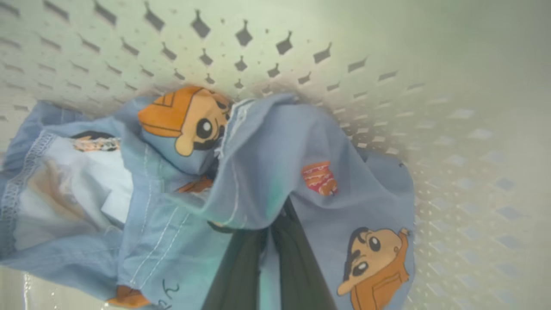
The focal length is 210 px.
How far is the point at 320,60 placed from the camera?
0.07m

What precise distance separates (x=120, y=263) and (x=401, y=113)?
0.16m

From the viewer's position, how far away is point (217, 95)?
91mm

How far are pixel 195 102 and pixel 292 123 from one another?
41 mm

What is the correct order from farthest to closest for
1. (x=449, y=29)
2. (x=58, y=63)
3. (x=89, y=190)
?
(x=89, y=190), (x=58, y=63), (x=449, y=29)

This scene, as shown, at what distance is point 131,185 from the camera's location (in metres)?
0.11

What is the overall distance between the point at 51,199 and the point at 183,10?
135mm

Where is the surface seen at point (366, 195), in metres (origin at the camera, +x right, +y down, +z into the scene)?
(0.045, 0.023, 0.102)

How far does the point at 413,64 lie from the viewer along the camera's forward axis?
0.209ft

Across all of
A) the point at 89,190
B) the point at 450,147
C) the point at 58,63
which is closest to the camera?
the point at 58,63

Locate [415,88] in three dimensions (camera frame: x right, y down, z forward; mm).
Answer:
(50, -21, 74)

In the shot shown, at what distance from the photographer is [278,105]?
0.09 m

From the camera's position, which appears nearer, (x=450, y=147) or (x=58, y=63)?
(x=58, y=63)

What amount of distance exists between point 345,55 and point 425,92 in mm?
35

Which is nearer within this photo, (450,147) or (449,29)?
(449,29)

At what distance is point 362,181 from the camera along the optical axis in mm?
101

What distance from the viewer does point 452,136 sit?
0.09 meters

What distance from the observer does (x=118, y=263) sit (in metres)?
0.11

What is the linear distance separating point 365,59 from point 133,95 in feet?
0.32

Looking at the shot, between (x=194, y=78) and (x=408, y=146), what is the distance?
10.8cm

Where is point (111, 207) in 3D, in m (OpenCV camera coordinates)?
(-0.094, 0.034, 0.120)

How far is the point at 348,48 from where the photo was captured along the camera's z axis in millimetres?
61
